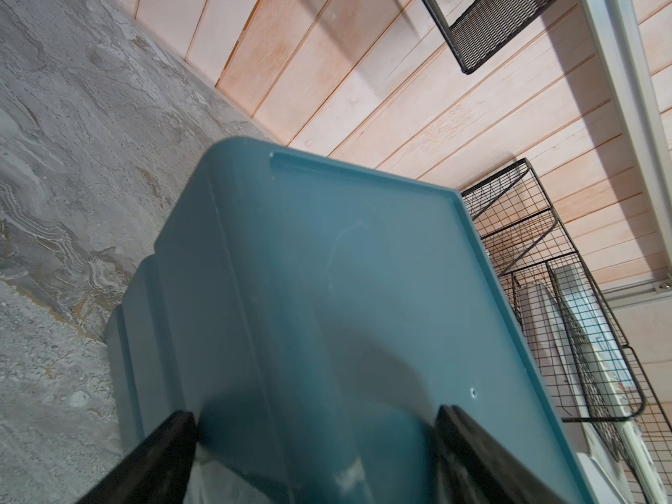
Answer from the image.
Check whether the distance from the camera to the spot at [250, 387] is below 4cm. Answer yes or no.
No.
